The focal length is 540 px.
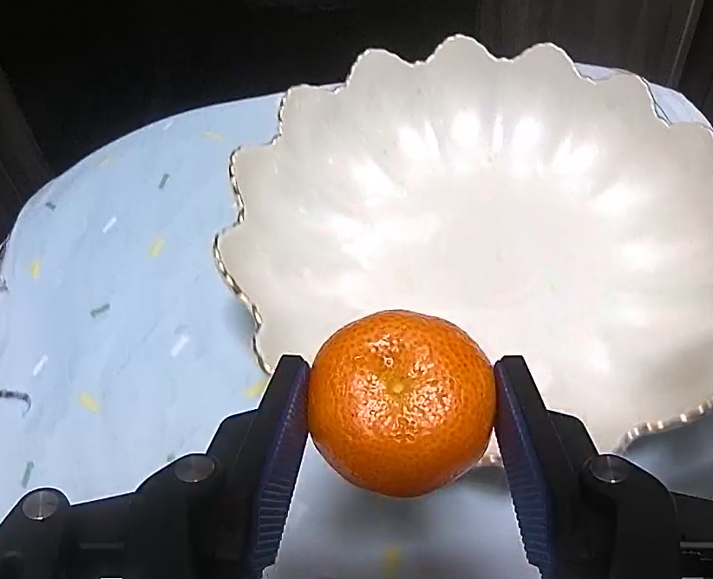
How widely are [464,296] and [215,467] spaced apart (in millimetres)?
229

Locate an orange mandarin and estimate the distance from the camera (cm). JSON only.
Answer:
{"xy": [401, 401], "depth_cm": 10.4}

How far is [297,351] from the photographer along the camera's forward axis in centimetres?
23.7

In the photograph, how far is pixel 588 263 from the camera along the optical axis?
293 mm

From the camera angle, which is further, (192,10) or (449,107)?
(192,10)

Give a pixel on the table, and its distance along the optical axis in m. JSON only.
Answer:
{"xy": [102, 302], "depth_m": 0.310}

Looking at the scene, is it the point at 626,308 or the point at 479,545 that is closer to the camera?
the point at 479,545

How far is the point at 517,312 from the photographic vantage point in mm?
280

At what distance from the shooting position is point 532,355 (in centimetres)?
26.4

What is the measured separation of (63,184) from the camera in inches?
14.85

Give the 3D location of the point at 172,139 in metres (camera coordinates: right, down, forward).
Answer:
(-0.150, -0.117, 0.398)

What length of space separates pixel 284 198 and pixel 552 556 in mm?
257

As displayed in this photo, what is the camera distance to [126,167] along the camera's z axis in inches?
15.06

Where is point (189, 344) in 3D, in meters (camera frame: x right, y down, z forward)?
(-0.094, 0.032, 0.291)

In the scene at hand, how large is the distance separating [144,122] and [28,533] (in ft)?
2.130

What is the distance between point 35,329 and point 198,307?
11.5 centimetres

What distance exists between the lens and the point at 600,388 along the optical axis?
0.243 m

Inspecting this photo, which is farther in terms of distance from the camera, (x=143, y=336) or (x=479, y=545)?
(x=143, y=336)

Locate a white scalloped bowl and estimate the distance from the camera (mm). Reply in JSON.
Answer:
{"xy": [493, 209], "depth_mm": 323}

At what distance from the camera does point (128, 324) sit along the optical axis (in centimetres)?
30.0
